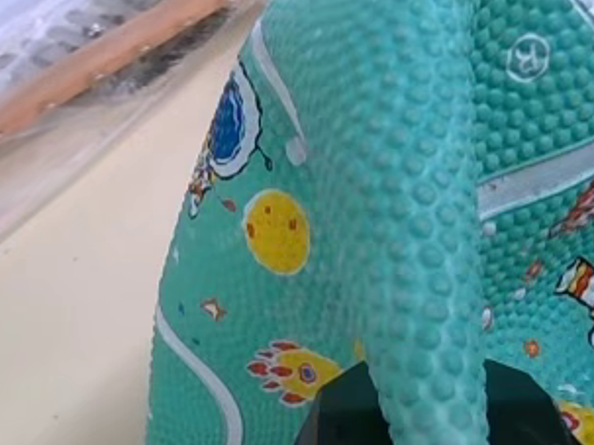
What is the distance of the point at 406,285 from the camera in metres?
0.066

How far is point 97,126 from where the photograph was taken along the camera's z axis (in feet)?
1.417

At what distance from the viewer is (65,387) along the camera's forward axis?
278mm

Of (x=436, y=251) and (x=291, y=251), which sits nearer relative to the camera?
(x=436, y=251)

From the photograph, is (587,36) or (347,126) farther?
(587,36)

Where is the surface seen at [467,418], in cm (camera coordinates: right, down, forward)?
(1.4, 1.6, 6.3)

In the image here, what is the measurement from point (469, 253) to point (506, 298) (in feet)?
0.140

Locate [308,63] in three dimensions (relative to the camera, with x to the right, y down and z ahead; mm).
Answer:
(1, -17, 87)

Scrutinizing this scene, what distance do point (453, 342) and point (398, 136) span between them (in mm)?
20

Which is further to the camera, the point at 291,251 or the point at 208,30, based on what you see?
the point at 208,30

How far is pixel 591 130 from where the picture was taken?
0.337 ft

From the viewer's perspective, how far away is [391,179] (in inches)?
2.76

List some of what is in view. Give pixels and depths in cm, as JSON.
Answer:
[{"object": "limp ball", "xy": [538, 228], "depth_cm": 10.5}]

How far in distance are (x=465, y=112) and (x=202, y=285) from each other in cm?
6.8

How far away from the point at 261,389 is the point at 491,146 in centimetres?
5.3

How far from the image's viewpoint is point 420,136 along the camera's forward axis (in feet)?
0.234

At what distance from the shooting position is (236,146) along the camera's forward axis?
11.8cm

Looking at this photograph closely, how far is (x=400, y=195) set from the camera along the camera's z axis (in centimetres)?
6.9
